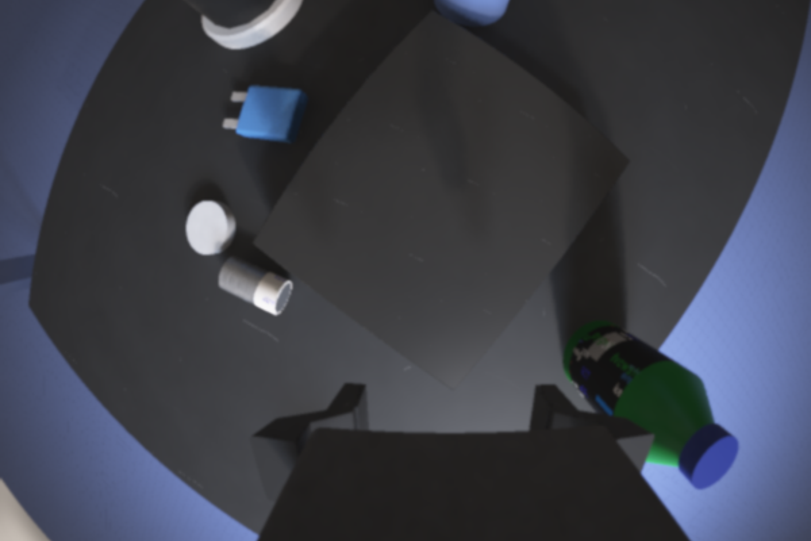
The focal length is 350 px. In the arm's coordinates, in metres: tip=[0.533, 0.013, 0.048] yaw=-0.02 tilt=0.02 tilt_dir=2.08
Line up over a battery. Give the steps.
Battery: at (254, 284)
Going straight down, the gripper lands at: (446, 356)
Offset right in the picture ≈ -0.132 m
Offset up in the picture ≈ 0.038 m
Picture right, in the arm's axes = (cos(yaw), sin(yaw)) = (cos(-0.02), sin(-0.02)) = (1.000, -0.020)
Picture up, in the arm's axes = (-sin(yaw), cos(yaw)) = (0.020, 1.000)
Move = offset right × picture right + offset up × picture up = -0.132 × (1.000, -0.020) + 0.038 × (0.020, 1.000) = (-0.131, 0.041) m
New position = tip + move = (0.533, 0.013) + (-0.131, 0.041) = (0.402, 0.054) m
Distance to move = √((-0.131)² + 0.041²) = 0.137 m
Lined up before the move (within 0.02 m)? 0.137 ≥ 0.02, so no
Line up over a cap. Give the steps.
Cap: at (210, 227)
Going straight down, the gripper lands at: (446, 356)
Offset right in the picture ≈ -0.178 m
Offset up in the picture ≈ 0.079 m
Picture right, in the arm's axes = (cos(yaw), sin(yaw)) = (cos(-0.02), sin(-0.02)) = (1.000, -0.020)
Picture up, in the arm's axes = (-sin(yaw), cos(yaw)) = (0.020, 1.000)
Move = offset right × picture right + offset up × picture up = -0.178 × (1.000, -0.020) + 0.079 × (0.020, 1.000) = (-0.176, 0.083) m
New position = tip + move = (0.533, 0.013) + (-0.176, 0.083) = (0.357, 0.096) m
Distance to move = √((-0.176)² + 0.083²) = 0.195 m
Lined up before the move (within 0.02 m)? 0.195 ≥ 0.02, so no
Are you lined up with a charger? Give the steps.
Charger: at (269, 112)
Going straight down, the gripper lands at: (446, 356)
Offset right in the picture ≈ -0.125 m
Offset up in the picture ≈ 0.160 m
Picture right, in the arm's axes = (cos(yaw), sin(yaw)) = (cos(-0.02), sin(-0.02)) = (1.000, -0.020)
Picture up, in the arm's axes = (-sin(yaw), cos(yaw)) = (0.020, 1.000)
Move = offset right × picture right + offset up × picture up = -0.125 × (1.000, -0.020) + 0.160 × (0.020, 1.000) = (-0.122, 0.163) m
New position = tip + move = (0.533, 0.013) + (-0.122, 0.163) = (0.411, 0.176) m
Distance to move = √((-0.122)² + 0.163²) = 0.204 m
Lined up (within 0.02 m)? 0.204 ≥ 0.02, so no
